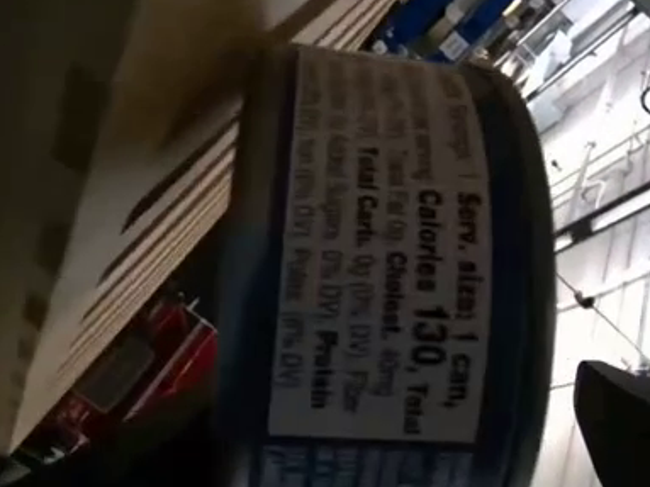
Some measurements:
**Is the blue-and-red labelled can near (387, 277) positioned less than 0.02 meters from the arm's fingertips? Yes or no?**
no

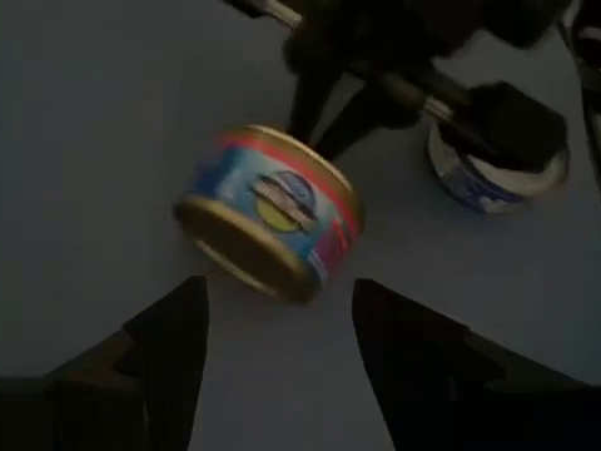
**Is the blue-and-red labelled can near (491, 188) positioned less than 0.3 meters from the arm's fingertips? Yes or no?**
yes

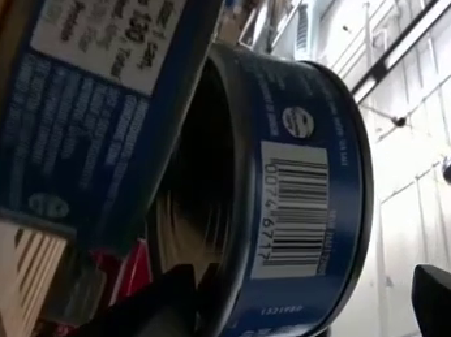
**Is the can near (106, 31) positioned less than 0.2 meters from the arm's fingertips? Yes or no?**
yes

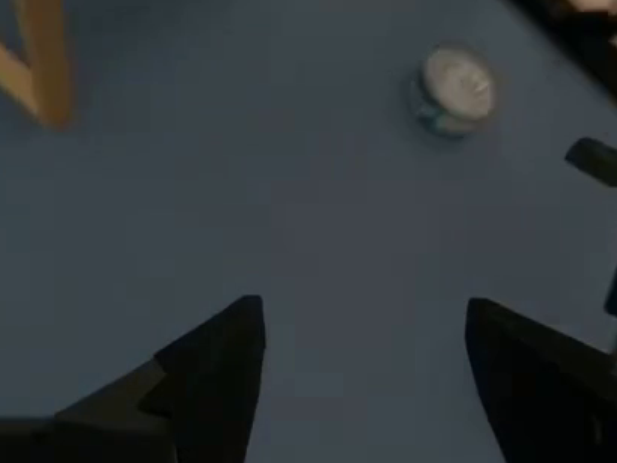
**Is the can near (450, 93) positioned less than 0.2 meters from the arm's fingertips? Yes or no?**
no

